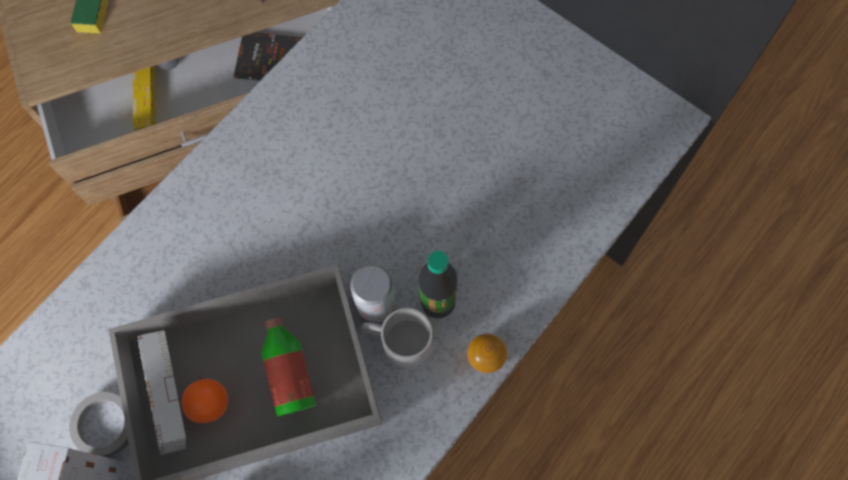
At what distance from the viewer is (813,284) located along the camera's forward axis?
2426 mm

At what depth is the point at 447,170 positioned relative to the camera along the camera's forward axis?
158.6 cm

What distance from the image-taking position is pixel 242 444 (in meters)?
1.43

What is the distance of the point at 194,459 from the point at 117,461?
0.385 feet

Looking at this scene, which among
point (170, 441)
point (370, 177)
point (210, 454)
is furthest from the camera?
point (370, 177)

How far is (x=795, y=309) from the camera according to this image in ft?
7.89

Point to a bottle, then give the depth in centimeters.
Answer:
[286,369], 138.7 centimeters

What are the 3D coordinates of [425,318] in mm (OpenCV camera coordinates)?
(2, 125, 1422)

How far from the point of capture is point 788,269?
244.1 cm

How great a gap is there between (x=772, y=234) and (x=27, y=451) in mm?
1990

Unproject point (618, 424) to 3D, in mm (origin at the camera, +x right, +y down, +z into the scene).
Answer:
(506, 480, 2313)

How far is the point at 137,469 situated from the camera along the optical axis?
1.35 m

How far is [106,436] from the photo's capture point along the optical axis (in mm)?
1445

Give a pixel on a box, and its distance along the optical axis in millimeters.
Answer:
(162, 392), 1364 millimeters

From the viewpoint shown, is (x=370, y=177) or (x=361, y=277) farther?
(x=370, y=177)

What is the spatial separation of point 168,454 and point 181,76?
3.304ft

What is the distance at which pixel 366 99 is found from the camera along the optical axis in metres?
1.64

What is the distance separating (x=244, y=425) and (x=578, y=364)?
1160 millimetres

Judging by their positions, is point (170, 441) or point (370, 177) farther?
point (370, 177)
